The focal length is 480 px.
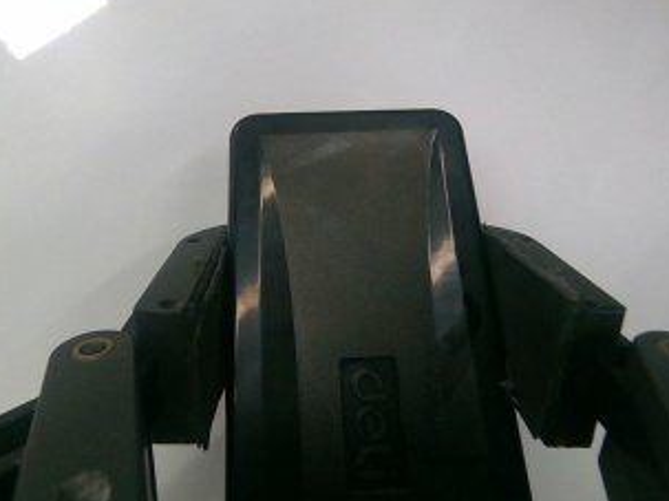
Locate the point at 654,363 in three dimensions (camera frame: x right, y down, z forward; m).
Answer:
(0.041, 0.015, 0.064)

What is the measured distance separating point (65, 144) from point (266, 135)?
7.7 centimetres

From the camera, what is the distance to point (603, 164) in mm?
143

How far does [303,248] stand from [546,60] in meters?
0.118

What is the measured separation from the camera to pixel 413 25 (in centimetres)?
15.9

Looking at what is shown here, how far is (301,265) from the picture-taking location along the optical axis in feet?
0.275

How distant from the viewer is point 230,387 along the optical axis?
77 millimetres

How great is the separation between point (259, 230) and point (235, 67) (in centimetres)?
8.4

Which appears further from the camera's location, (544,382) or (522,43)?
(522,43)

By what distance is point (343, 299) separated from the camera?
0.269 feet

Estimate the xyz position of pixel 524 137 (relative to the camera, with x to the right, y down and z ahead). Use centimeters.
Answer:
(5.5, -3.3, 14.5)

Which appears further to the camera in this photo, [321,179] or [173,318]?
[321,179]

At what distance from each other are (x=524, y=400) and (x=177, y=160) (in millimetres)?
107

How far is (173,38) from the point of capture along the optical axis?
0.494 feet

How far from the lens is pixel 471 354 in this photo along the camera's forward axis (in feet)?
0.265

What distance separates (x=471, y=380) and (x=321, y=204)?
0.040m

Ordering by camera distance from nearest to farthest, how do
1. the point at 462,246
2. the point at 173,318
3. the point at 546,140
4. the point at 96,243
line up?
the point at 173,318 < the point at 462,246 < the point at 96,243 < the point at 546,140

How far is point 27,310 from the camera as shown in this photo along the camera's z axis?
11.7 centimetres

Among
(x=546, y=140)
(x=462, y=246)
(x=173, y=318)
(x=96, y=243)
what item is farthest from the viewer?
(x=546, y=140)

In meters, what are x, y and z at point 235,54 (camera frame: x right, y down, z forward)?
(-0.032, -0.062, 0.150)

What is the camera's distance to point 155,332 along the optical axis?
66 millimetres
